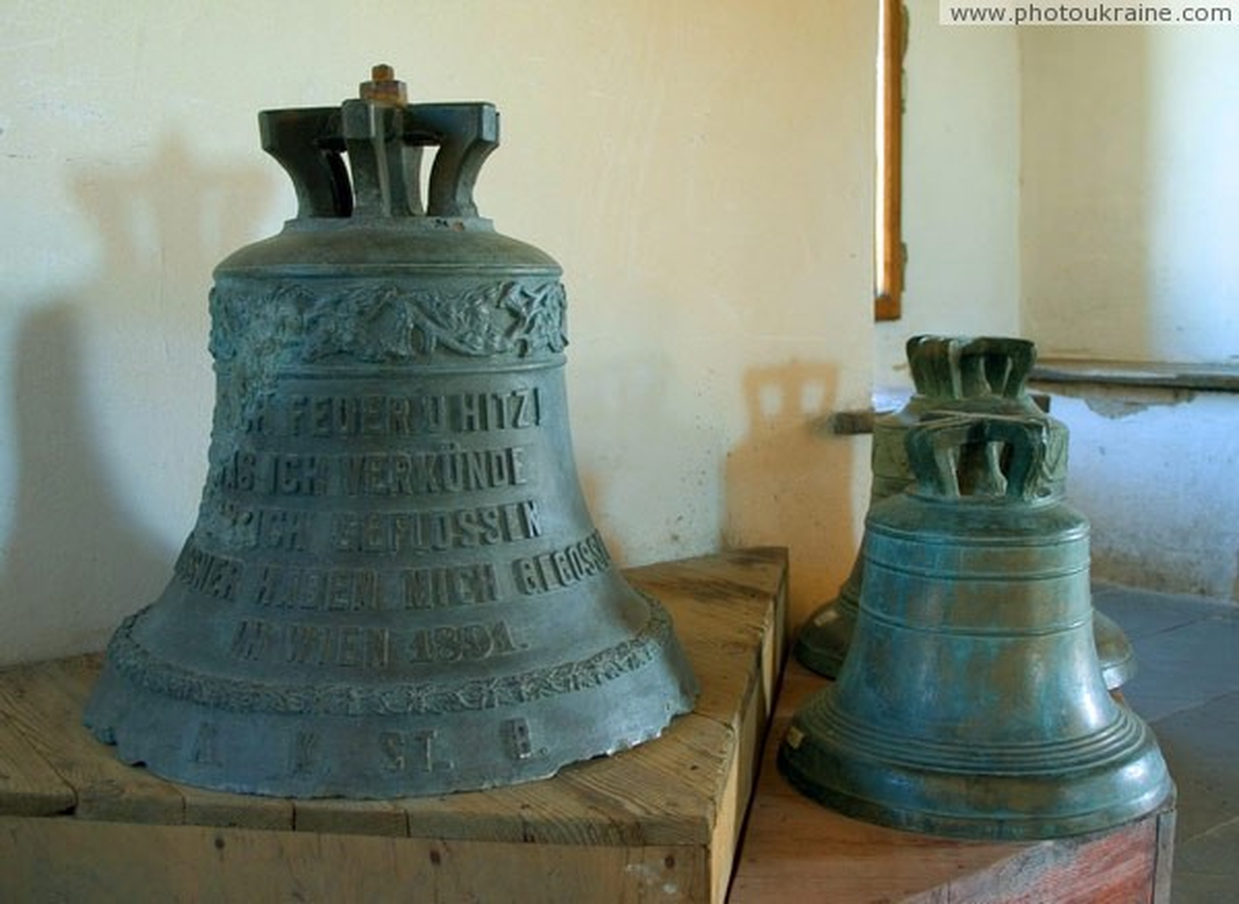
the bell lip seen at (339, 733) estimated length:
0.60 metres.
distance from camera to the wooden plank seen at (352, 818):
1.94 metres.
